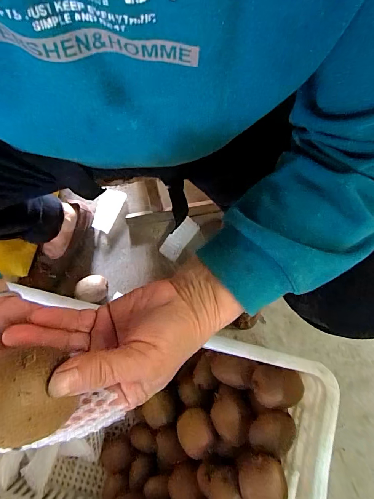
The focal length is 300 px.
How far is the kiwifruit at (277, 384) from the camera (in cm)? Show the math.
Endpoints: (250, 385), (304, 386)
Actual span ≈ 7.2 cm
Span in the image = sqrt((304 - 250)^2 + (386 - 385)^2) = 54 px
Depth = focal length * actual span / span in the image = 300 * 7.2 / 54 = 40.0 cm
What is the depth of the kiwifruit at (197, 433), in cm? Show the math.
Endpoints: (195, 407), (195, 459)
Actual span ≈ 7.6 cm
Span in the image = 459 - 407 = 52 px
Depth = focal length * actual span / span in the image = 300 * 7.6 / 52 = 43.8 cm
